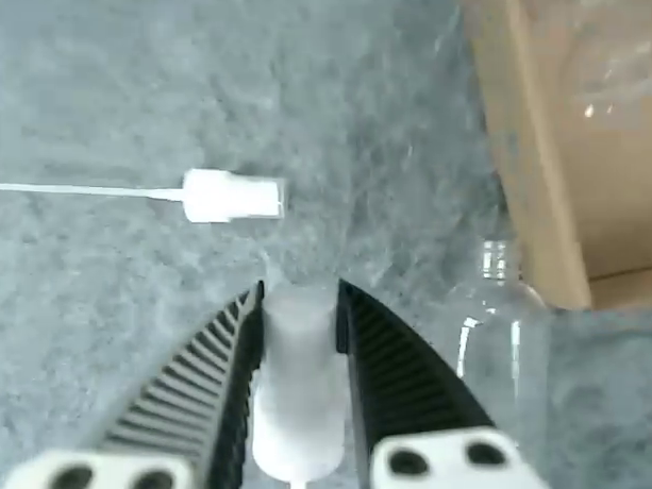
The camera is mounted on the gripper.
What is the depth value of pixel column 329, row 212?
Approximately 20.6 cm

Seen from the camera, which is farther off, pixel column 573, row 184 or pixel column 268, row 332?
Pixel column 573, row 184

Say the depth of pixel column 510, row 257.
Approximately 19.7 cm

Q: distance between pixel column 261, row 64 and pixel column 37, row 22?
Approximately 10.8 cm

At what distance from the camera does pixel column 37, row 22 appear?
Approximately 22.2 cm

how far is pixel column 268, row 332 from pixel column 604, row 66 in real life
Approximately 17.3 cm

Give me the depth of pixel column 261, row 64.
Approximately 20.9 cm

